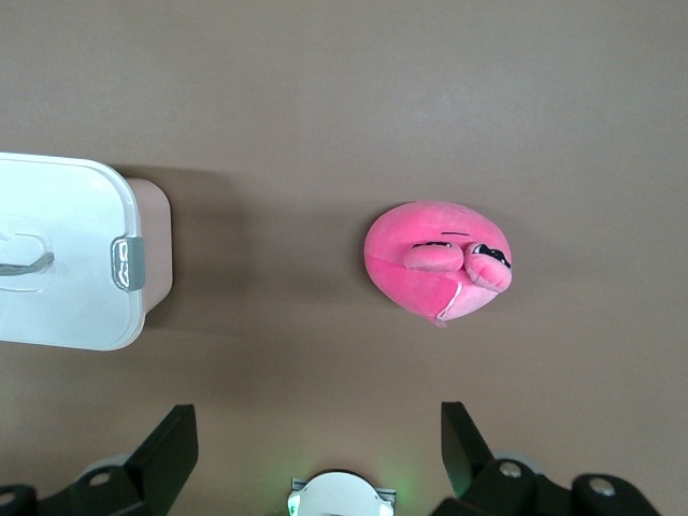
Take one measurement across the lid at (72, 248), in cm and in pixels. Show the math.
Real size ≈ 23.6 cm
Edges: (72, 159), (72, 346)
Apparent size = 346 - 159 = 187 px
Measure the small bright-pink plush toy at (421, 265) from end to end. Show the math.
Real size ≈ 16.6 cm
Edges: (379, 287), (497, 227)
Apparent size = sqrt((497 - 379)^2 + (287 - 227)^2) = 132 px
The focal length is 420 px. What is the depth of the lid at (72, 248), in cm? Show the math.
Distance from the camera = focal length * real size / apparent size = 420 * 23.6 / 187 = 53.0 cm
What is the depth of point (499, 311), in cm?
63.0
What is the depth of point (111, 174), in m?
0.483
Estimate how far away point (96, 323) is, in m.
0.519
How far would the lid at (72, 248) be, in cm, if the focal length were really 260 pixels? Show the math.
Distance from the camera = focal length * real size / apparent size = 260 * 23.6 / 187 = 32.8 cm
